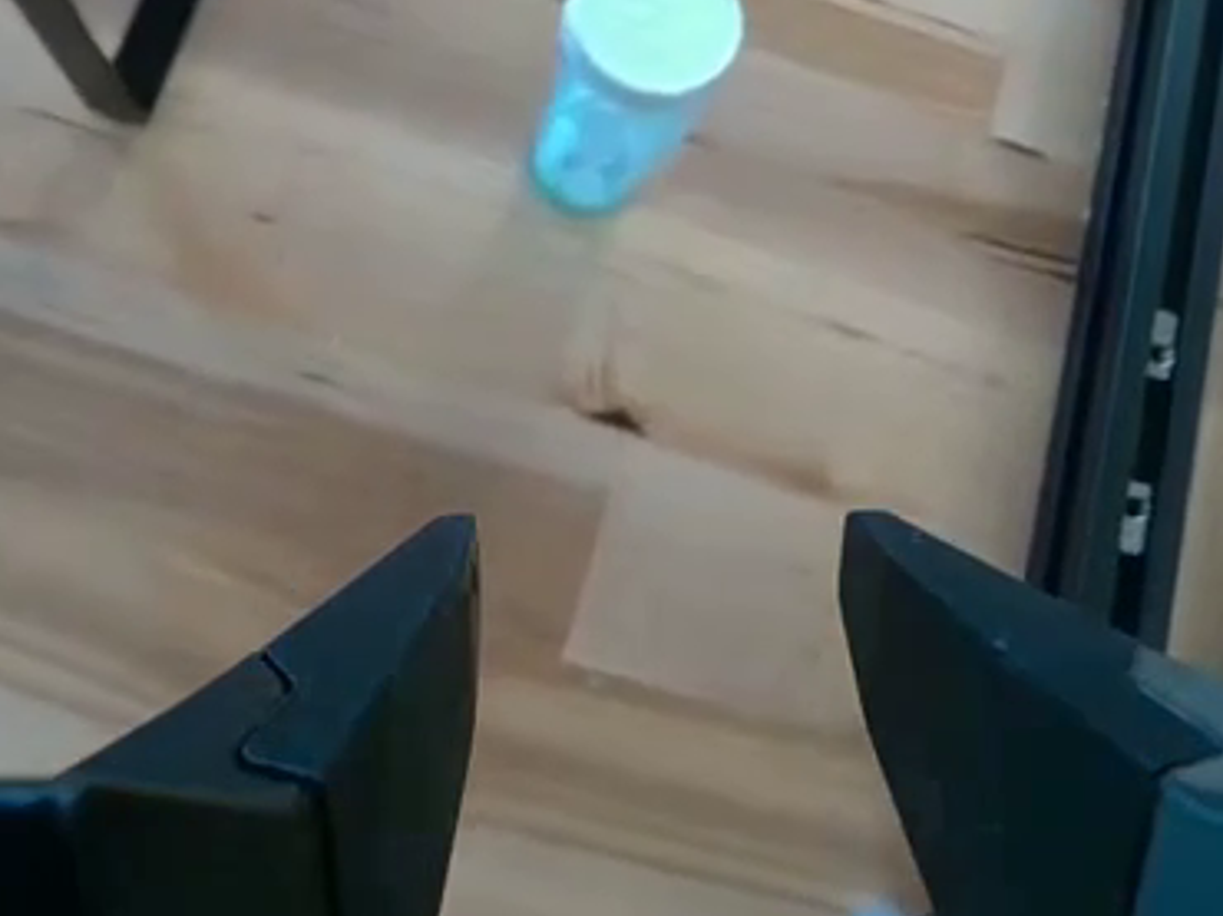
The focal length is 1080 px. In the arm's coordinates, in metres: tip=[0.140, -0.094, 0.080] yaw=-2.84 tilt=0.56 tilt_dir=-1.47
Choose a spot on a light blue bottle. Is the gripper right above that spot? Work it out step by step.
Light blue bottle: pixel (656, 21)
Spot straight below the gripper: (569, 564)
Gap right in the image: about 0.006 m
Gap up in the image: about 0.080 m
Image right, in the arm's axes = (cos(yaw), sin(yaw)) = (cos(-2.84), sin(-2.84)) = (-0.955, -0.297)
Image up, in the arm's axes = (-sin(yaw), cos(yaw)) = (0.297, -0.955)
Move = gap right * image right + gap up * image up = 0.006 * (-0.955, -0.297) + 0.080 * (0.297, -0.955) = (0.018, -0.078) m
New position = tip + move = (0.140, -0.094) + (0.018, -0.078) = (0.158, -0.172) m
Distance to move = sqrt(0.018^2 + (-0.078)^2) = 0.080 m
Lined up (within 0.02 m)? 0.080 >= 0.02, so no
